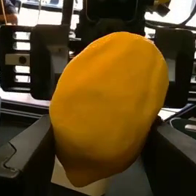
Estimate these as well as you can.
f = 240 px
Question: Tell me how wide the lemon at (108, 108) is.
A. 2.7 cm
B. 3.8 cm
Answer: B

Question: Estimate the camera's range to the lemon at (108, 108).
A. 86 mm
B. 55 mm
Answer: A

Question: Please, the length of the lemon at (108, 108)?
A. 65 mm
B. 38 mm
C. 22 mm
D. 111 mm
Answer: A

